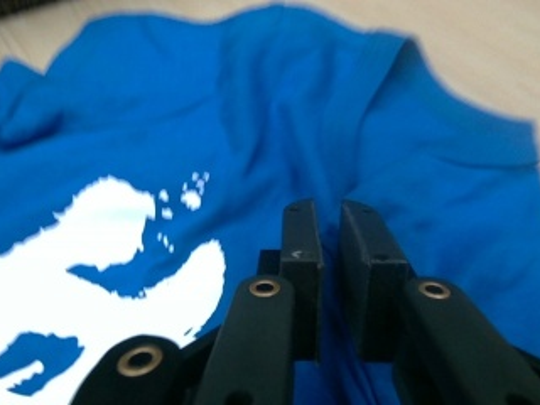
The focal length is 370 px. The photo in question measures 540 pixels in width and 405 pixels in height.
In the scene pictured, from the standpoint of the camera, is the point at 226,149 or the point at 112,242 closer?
the point at 112,242

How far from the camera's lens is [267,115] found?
16.3 cm

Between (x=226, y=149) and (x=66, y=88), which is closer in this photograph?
(x=226, y=149)

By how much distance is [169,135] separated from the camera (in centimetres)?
15.5

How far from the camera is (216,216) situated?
0.119m

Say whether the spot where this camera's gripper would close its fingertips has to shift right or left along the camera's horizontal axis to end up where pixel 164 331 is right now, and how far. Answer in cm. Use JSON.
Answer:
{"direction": "left", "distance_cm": 4.1}

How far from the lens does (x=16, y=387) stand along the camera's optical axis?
0.292 feet

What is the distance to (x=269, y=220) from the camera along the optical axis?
0.401ft

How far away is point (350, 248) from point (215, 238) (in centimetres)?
4.5

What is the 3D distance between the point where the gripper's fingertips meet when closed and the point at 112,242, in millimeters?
63

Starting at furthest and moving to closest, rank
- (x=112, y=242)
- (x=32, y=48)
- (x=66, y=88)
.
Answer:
(x=32, y=48)
(x=66, y=88)
(x=112, y=242)

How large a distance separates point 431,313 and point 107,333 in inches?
3.04

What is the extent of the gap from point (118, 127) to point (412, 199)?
0.409ft

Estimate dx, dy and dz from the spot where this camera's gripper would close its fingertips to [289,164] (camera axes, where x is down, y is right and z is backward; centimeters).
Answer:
(-2.1, -0.7, -3.2)

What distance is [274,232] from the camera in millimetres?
117

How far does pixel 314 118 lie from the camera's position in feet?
0.524

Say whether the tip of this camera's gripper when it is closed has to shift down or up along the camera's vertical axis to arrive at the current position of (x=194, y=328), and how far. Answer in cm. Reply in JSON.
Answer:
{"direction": "down", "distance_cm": 2.5}

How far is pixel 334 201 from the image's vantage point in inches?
4.91

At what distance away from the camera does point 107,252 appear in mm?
111

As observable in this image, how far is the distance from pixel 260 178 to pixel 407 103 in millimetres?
81

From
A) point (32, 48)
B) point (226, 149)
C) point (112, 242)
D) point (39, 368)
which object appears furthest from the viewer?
point (32, 48)

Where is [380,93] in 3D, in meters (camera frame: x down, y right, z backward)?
(-0.051, 0.051, -0.167)

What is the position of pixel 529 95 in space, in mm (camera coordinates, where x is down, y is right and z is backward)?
(-51, 123, -166)

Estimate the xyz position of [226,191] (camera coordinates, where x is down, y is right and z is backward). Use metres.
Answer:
(-0.004, -0.015, -0.127)

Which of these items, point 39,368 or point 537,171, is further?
point 537,171

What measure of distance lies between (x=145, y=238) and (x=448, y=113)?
136mm

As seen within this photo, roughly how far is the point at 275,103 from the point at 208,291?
0.099 metres
